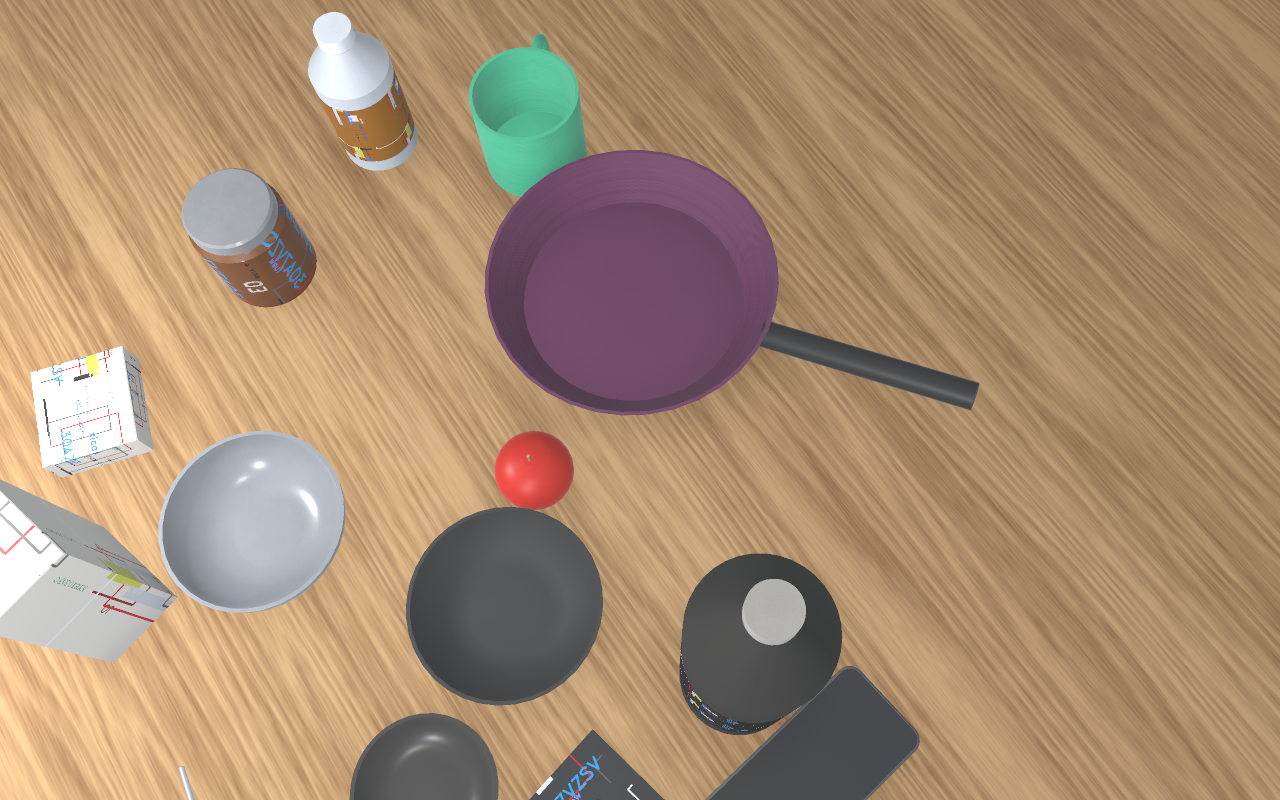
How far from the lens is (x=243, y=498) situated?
2.846 feet

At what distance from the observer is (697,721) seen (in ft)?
2.637

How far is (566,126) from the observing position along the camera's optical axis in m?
0.884

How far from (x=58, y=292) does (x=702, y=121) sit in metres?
0.587

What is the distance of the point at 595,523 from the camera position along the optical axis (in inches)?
33.74

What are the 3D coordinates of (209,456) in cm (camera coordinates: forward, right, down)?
(84.6, -33.8, 4.4)

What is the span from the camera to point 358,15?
1.032 meters

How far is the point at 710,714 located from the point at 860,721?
15.4 centimetres

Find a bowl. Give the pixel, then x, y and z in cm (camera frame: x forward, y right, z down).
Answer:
(504, 606), at (83.3, -10.4, 15.9)

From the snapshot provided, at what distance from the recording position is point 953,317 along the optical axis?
909 millimetres

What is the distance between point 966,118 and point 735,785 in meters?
0.610

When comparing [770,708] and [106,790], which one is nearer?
[770,708]

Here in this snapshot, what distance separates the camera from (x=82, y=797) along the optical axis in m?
0.797

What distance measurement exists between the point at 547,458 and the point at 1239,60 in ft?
2.405

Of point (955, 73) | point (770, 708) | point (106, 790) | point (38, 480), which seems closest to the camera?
point (770, 708)

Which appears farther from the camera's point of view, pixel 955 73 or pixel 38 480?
pixel 955 73

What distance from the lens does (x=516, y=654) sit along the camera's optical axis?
2.690ft

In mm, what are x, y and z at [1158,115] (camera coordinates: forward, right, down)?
(970, 466, -256)
